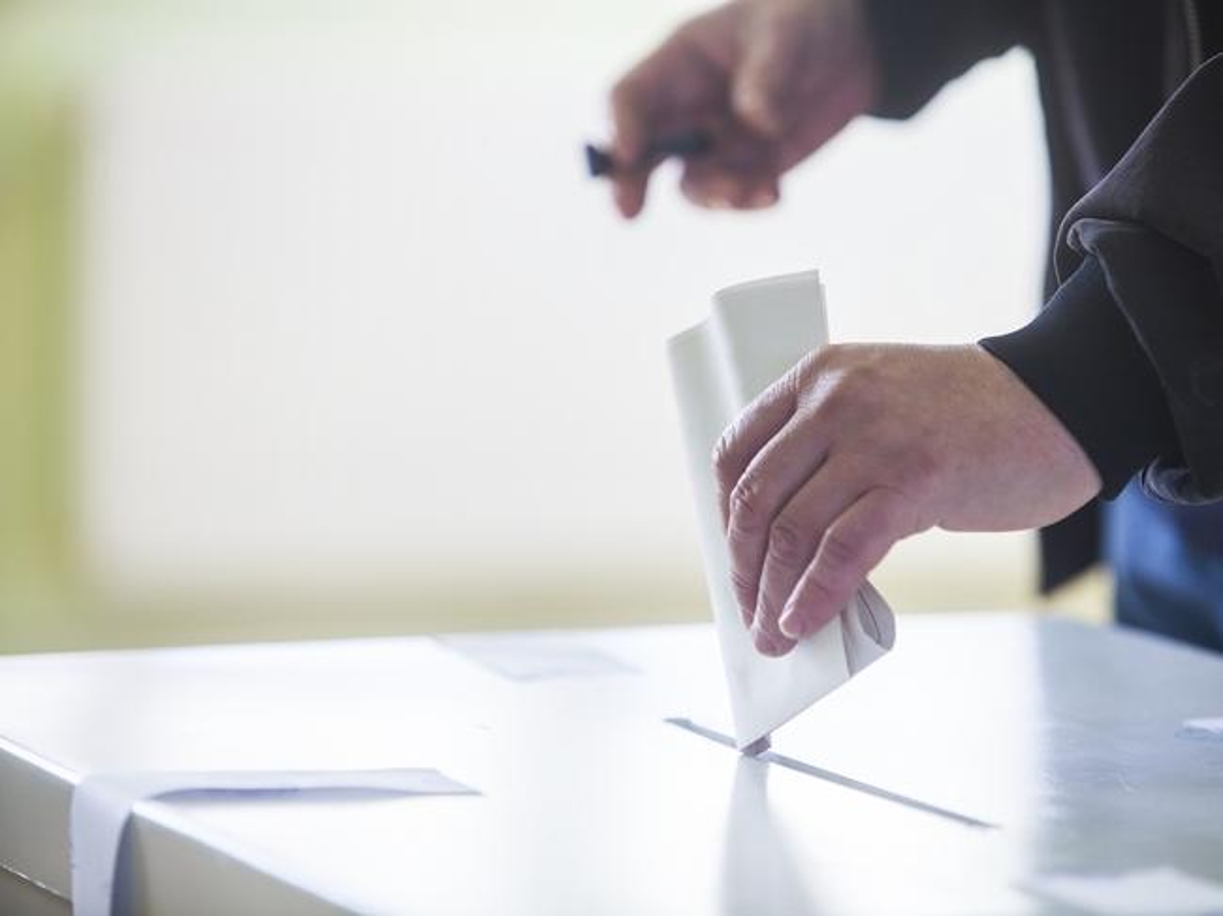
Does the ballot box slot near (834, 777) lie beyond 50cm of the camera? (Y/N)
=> Y.
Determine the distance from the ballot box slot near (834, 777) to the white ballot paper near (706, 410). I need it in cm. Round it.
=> About 16cm.
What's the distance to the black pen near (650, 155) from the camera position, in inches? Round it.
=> About 53in.
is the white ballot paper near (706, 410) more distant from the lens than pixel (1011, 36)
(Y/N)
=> N.
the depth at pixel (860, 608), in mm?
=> About 954mm.
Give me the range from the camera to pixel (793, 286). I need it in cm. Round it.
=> About 100cm.
